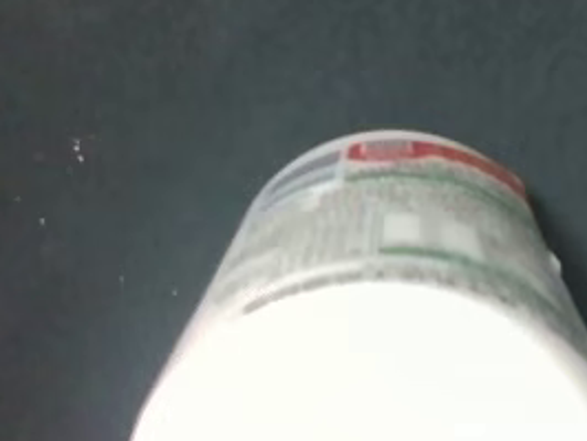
Query: Find the distance between point <563, 168> and the camera. In inches, please. Leave out the unit.
Result: 9.2
Query: Estimate how far point <140, 173> lies from point <129, 56> in the physical scene. In inches, please. Leave out the unit.
Result: 0.8
Query: Is point <466, 29> less than 15 inches out from the lens?
Result: yep
Query: Depth estimate for point <129, 56>, please. In inches, please. Leave out the unit.
Result: 9.2
Query: Work out how far point <316, 115> is from point <140, 159>. In inches, please. Leave out the unit.
Result: 1.2
